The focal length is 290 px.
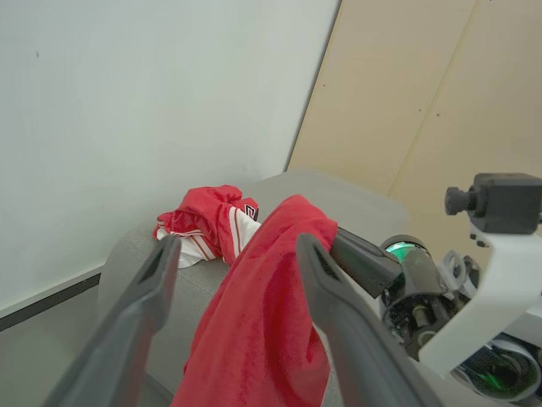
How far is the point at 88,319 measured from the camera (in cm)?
67.9

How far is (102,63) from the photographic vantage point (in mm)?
588

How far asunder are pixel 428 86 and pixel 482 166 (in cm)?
44.8

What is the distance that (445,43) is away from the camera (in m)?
1.424

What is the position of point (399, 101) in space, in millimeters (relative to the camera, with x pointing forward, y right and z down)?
(1562, 639, -509)

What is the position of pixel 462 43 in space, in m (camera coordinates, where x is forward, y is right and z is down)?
(1.398, 0.843, -0.706)

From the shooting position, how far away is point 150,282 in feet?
0.255

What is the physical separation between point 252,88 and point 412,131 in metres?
0.879

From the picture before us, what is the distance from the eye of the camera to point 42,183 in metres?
0.553

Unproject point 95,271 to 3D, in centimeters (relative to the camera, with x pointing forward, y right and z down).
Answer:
(76.5, -50.8, 19.6)

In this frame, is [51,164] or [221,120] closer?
[51,164]

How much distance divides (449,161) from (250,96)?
103.7 cm

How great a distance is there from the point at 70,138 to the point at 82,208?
0.593 feet

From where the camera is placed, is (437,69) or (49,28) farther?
(437,69)

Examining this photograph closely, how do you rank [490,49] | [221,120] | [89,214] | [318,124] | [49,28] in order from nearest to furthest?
[49,28] → [89,214] → [221,120] → [490,49] → [318,124]

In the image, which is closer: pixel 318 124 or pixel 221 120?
pixel 221 120

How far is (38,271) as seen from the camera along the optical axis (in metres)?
0.611

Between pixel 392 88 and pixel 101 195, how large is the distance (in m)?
1.456

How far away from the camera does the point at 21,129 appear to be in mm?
482

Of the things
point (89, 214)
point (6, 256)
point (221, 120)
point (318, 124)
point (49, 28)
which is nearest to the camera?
point (49, 28)

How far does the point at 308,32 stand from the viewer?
4.717 ft

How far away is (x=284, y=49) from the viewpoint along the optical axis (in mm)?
1280

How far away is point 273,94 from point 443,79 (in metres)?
0.795
